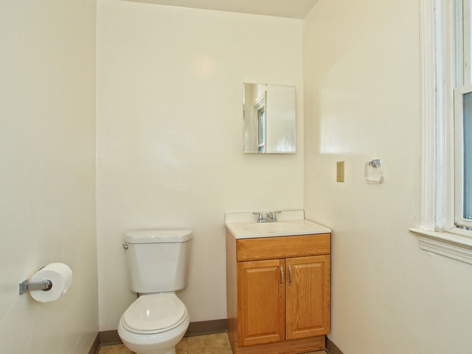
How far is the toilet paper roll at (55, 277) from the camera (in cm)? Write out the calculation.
Edges: (29, 280), (72, 280)
Actual span: about 16.3 cm
Span in the image = 72 - 29 = 43 px
Focal length: about 280 px
Distance from the camera = focal length * actual span / span in the image = 280 * 16.3 / 43 = 106.1 cm
